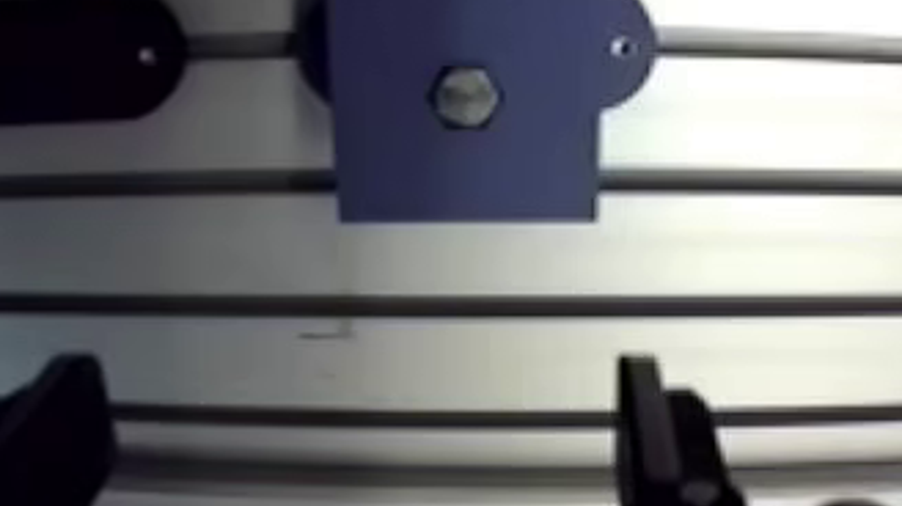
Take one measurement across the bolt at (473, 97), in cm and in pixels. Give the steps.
Actual size ≈ 2.0 cm
Edge pixels: (430, 97), (501, 97)
Size in the image = 501 − 430 = 71 px
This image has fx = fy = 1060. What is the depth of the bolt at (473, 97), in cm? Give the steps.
Distance = focal length × actual size ÷ size in the image = 1060 × 2.0 ÷ 71 = 29.9 cm
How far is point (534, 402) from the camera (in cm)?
40.8
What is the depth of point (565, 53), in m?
0.281
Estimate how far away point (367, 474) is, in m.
0.422
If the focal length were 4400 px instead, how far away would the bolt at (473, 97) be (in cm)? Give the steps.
Distance = focal length × actual size ÷ size in the image = 4400 × 2.0 ÷ 71 = 123.9 cm
